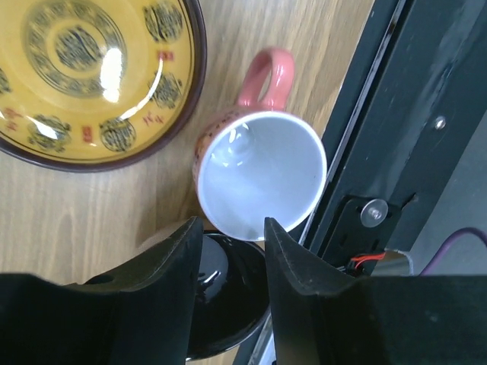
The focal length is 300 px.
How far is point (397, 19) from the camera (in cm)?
22.8
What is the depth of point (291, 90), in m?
0.226
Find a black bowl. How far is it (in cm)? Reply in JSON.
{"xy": [232, 294], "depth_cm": 24.5}
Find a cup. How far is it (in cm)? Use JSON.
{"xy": [259, 167], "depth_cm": 20.0}
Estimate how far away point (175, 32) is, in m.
0.187
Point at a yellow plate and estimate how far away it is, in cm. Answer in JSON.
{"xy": [102, 76], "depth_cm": 18.7}
